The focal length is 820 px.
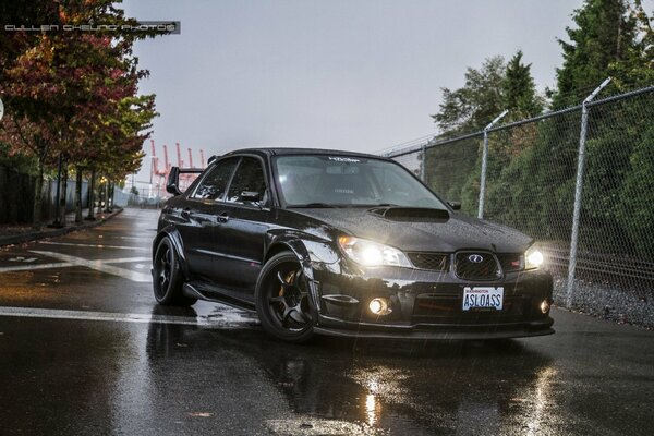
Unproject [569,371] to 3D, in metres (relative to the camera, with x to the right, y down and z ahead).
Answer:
(1.72, 1.09, 5.79)

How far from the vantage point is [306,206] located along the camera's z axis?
6723mm

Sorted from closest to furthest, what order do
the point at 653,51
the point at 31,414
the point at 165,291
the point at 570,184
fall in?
the point at 31,414 → the point at 165,291 → the point at 570,184 → the point at 653,51

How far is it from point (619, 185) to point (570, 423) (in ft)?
48.2

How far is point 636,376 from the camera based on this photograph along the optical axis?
5.75 m

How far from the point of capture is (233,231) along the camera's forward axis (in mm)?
7133

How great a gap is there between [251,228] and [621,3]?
40056 millimetres

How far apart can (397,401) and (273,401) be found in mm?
697

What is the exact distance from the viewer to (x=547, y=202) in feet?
51.4

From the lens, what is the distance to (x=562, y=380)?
543 cm

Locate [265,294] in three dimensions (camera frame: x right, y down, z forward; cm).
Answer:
(-49, 61, 651)

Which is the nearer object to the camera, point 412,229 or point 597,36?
point 412,229

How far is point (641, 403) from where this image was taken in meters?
4.84

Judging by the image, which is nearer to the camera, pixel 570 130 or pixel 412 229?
pixel 412 229

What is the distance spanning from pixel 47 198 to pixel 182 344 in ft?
87.6

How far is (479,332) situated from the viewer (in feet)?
19.4

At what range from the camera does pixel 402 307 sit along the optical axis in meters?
5.72

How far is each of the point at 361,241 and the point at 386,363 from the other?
0.88 m

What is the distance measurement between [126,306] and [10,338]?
2.07m

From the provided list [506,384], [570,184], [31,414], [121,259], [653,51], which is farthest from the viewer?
[653,51]

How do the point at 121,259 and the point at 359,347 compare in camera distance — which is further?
the point at 121,259

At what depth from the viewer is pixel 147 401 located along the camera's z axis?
171 inches

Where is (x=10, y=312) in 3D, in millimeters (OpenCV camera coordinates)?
(-2791, 831, 7188)
